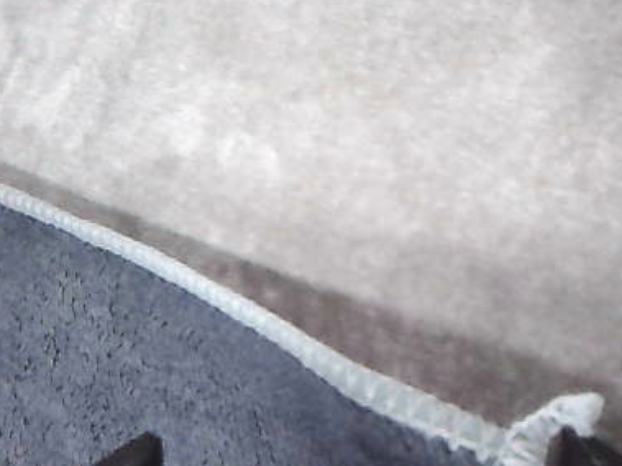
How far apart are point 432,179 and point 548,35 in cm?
3.6

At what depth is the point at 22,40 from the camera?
0.258 m

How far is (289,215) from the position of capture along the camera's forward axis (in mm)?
173

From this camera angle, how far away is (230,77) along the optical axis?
197mm

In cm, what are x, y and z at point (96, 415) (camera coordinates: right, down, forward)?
(-5.3, 4.5, 18.6)

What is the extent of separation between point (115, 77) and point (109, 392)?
0.306ft

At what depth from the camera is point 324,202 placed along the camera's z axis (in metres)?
0.169

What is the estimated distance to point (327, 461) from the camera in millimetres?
144

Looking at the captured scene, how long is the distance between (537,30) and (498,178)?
0.032m

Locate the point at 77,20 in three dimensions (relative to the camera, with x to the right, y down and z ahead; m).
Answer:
(-0.072, -0.066, 0.242)

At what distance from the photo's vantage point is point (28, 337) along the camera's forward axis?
0.207 metres

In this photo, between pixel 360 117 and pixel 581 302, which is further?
pixel 360 117

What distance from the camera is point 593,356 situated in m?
0.126

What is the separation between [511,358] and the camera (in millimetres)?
134

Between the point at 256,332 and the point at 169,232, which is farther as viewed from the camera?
the point at 169,232

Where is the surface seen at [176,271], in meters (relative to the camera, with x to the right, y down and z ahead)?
(-0.032, 0.009, 0.178)

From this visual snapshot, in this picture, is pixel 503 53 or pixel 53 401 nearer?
pixel 503 53

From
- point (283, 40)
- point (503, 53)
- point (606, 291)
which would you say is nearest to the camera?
point (606, 291)

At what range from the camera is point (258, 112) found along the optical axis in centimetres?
18.8

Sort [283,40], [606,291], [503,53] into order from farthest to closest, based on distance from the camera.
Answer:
[283,40] → [503,53] → [606,291]

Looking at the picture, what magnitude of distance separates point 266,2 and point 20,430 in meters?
0.130

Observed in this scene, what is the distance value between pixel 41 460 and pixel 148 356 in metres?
0.043

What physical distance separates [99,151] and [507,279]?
0.130 metres
